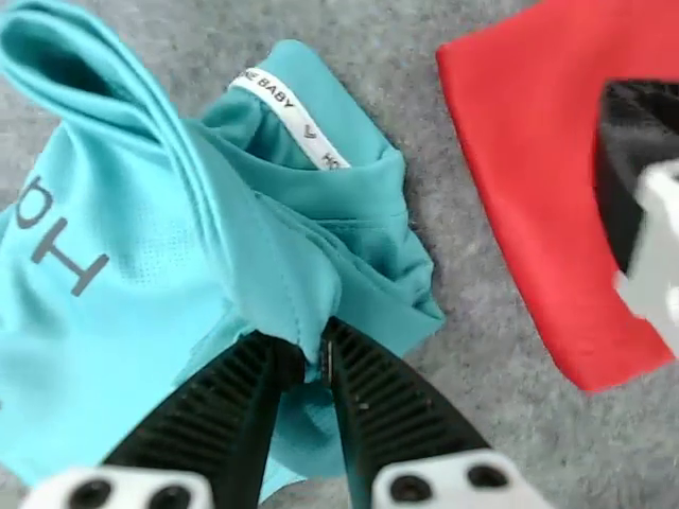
Give the 3D distance separating the surface at (615,155) and the surface at (564,299). Round it.
9 centimeters.
Does the surface at (439,244) fall at a range of less than 9 centimeters from the camera? True or false?
False.
What's the distance from my viewpoint to the surface at (309,487)? Round it.
21 centimeters.
How far is the surface at (615,155) from me, looking through this camera? Round it.
11 centimeters.
Which of the two, the surface at (57,422) or the surface at (533,384), is further from the camera?
The surface at (533,384).
i need the depth for the surface at (501,295)
Round it.
21 centimeters.
How much distance separates the camera from the surface at (564,299)? Round it.
19 centimeters.
